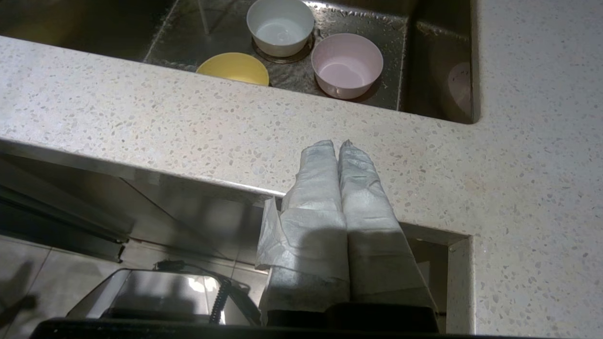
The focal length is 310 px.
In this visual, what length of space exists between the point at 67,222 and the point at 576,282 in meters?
0.963

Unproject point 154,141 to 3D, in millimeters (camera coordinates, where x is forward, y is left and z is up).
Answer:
(257, 120, 23)

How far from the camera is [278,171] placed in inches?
9.77

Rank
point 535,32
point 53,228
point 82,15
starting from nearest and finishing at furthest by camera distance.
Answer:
point 535,32 < point 82,15 < point 53,228

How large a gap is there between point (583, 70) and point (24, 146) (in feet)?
1.678

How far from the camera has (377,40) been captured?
60.8cm

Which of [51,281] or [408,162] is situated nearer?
[408,162]

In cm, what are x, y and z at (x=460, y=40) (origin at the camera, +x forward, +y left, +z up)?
(35.0, -18.0, 14.6)

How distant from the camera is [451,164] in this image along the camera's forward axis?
253mm

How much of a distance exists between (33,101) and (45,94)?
0.036ft

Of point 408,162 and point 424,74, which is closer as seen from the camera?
point 408,162

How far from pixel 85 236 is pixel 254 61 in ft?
2.345

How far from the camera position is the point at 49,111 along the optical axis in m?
0.265

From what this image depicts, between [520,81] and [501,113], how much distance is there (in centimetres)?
4.7

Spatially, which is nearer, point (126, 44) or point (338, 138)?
point (338, 138)

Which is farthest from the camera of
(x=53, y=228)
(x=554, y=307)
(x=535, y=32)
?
(x=53, y=228)

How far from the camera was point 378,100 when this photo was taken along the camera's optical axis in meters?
0.546

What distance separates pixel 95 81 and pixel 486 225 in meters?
0.349

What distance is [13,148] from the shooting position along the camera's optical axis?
26.9 cm

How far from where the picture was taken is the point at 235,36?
61.2cm

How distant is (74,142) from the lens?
254 millimetres

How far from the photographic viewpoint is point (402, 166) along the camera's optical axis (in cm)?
25.2

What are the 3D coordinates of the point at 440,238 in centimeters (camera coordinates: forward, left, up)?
(24.6, -11.1, -5.5)
